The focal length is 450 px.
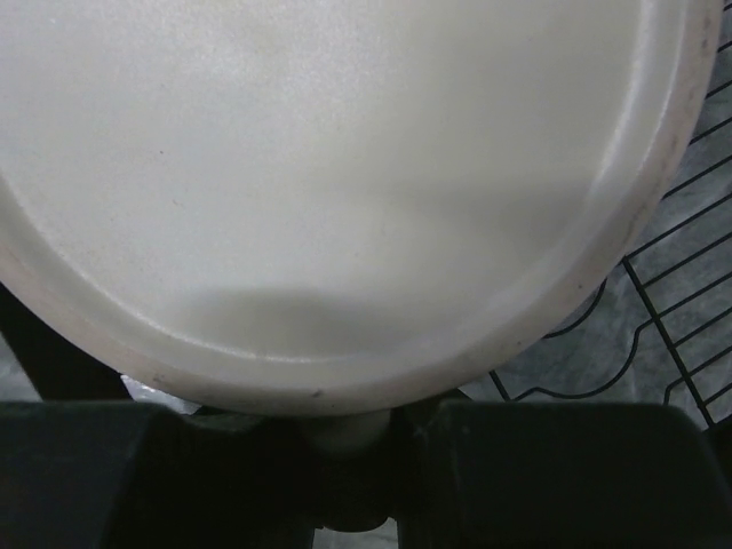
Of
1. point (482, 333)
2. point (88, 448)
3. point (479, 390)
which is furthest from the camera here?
point (479, 390)

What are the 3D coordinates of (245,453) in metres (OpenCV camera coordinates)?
(-0.011, 0.015, 0.037)

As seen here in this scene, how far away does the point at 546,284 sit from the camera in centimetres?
7.8

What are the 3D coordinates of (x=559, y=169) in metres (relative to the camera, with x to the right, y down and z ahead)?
(0.033, -0.018, 0.080)

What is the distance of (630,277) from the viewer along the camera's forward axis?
0.237 m

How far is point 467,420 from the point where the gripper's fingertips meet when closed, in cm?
11.6

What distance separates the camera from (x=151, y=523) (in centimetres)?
3.0

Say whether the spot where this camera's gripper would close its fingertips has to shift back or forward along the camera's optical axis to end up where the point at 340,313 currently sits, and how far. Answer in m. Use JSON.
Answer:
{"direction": "back", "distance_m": 0.071}

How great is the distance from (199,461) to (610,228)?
0.074 meters

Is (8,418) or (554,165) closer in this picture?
(8,418)

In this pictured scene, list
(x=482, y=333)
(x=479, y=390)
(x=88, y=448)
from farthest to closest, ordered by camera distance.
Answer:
(x=479, y=390) → (x=482, y=333) → (x=88, y=448)

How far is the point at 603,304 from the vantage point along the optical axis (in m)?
0.236

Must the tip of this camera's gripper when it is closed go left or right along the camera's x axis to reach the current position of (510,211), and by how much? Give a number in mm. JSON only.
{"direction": "right", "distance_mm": 29}

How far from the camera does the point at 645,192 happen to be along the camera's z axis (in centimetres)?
7.7

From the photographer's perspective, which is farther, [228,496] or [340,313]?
[340,313]

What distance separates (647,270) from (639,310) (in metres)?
0.022

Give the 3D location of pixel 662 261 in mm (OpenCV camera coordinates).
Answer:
(155, -6, 239)

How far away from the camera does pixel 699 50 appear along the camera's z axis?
0.252 ft

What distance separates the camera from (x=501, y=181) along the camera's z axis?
7.9 centimetres

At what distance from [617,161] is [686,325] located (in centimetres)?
20.9

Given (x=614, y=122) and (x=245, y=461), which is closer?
(x=245, y=461)

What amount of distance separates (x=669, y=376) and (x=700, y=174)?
0.364ft

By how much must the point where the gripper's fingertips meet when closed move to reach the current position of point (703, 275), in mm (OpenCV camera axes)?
(184, -17, 92)

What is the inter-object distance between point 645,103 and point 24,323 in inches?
8.19

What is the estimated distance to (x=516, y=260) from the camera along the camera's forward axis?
0.260 feet

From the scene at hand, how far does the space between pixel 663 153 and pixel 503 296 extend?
0.123 ft

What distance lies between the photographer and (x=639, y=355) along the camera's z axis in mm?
237
